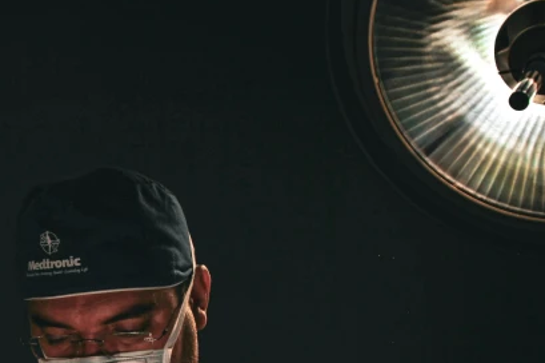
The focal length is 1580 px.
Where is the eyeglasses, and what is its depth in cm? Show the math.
Pixel: (103, 342)
Opposite edges: (23, 343), (169, 331)
Span in the image = sqrt((169 - 23)^2 + (343 - 331)^2) = 146 px
Actual span: about 13.6 cm
Depth = focal length * actual span / span in the image = 1580 * 13.6 / 146 = 147.2 cm
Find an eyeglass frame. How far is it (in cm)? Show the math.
Pixel: (101, 340)
Opposite edges: (33, 352), (176, 322)
Span in the image = sqrt((176 - 33)^2 + (352 - 322)^2) = 146 px
Actual span: about 13.7 cm
Depth = focal length * actual span / span in the image = 1580 * 13.7 / 146 = 148.3 cm
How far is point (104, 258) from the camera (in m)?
1.450
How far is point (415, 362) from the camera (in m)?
1.575
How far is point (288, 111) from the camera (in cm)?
165.5
